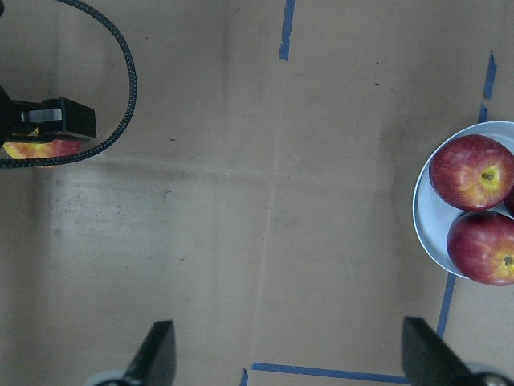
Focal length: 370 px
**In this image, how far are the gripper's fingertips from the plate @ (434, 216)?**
About 343 millimeters.

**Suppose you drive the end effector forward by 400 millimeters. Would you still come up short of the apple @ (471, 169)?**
No.

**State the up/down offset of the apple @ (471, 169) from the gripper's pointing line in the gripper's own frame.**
62 millimeters up.

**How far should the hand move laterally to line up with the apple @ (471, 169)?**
198 millimeters to the right.

